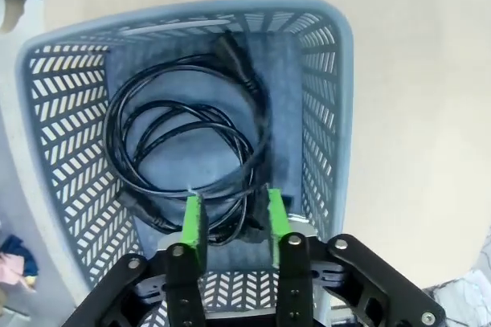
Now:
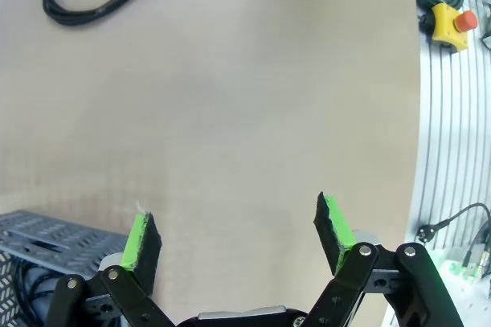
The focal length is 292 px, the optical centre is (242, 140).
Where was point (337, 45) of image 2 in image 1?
out of view
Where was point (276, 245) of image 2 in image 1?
[427, 26]
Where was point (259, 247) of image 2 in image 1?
[413, 28]
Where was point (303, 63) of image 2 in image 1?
out of view
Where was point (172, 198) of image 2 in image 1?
out of view
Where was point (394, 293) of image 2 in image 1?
on the gripper
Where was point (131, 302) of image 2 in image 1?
on the gripper
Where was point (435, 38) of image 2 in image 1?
out of view
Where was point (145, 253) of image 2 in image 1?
on the gripper
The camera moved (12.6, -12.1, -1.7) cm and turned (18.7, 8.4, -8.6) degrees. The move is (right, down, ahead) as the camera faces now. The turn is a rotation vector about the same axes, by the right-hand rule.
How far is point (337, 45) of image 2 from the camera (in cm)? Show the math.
Same point in image 1: out of view, so can't triangulate
Depth ≈ 31.4 cm
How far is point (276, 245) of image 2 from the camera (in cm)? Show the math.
Same point in image 1: (427, 26)
Lens distortion: too large to triangulate
Depth ≈ 31.1 cm
